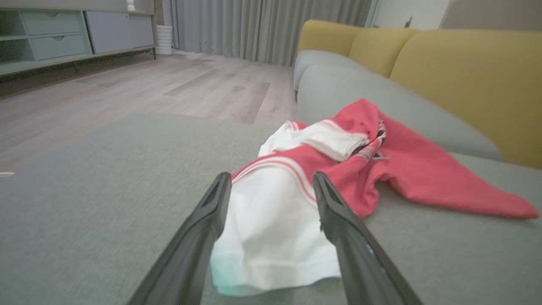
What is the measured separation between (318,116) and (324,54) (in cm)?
177.8

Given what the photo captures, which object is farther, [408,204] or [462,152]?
[462,152]

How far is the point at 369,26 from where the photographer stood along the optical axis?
9.121 ft

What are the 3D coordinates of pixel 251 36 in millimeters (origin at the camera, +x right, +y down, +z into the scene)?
(-296, -1955, 3193)

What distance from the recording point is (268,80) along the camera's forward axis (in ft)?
7.590

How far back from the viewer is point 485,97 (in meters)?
0.695

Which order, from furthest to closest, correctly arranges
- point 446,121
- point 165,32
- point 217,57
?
1. point 217,57
2. point 165,32
3. point 446,121

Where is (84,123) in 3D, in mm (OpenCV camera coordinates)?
(-947, -194, 1021)

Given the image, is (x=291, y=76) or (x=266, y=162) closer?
(x=266, y=162)

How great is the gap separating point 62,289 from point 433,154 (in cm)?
45.0

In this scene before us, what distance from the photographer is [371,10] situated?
2762 mm

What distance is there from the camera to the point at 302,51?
2.262 meters

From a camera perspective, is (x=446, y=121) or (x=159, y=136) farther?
(x=446, y=121)

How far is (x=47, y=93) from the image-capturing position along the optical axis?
4.155 ft

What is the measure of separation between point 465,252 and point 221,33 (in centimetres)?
380.0

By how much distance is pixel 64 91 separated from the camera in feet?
4.367

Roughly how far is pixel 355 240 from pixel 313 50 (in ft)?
8.511

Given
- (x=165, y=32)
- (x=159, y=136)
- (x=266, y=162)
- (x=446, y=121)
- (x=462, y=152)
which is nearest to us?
(x=266, y=162)

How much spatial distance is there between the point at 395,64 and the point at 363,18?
7.173 ft

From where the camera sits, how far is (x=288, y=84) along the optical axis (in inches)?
90.29

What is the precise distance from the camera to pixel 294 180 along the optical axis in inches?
7.11

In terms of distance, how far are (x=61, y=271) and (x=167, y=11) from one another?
3992 mm

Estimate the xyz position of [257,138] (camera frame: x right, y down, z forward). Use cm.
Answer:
(-2.1, -3.7, 33.1)
